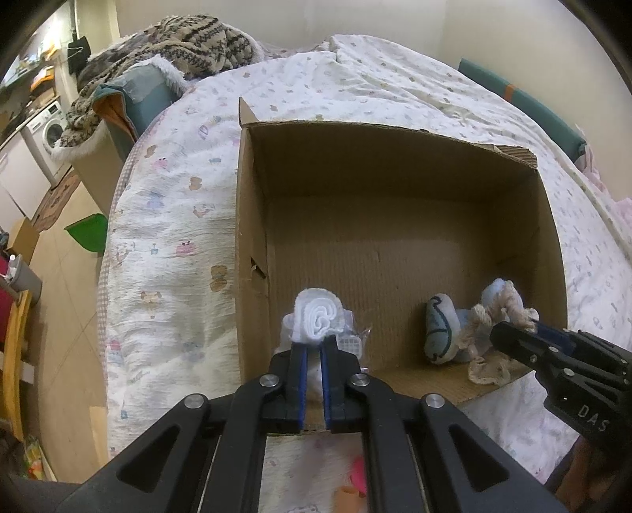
the spot at (429, 180) z-depth (centimeters) ... 20.4
the white cloth roll near (318, 320) camera distance (centimeters) ... 10.1
the spot at (446, 348) range from camera (centimeters) ... 17.5
closer: the spot at (176, 141) or the spot at (343, 401) ... spot at (343, 401)
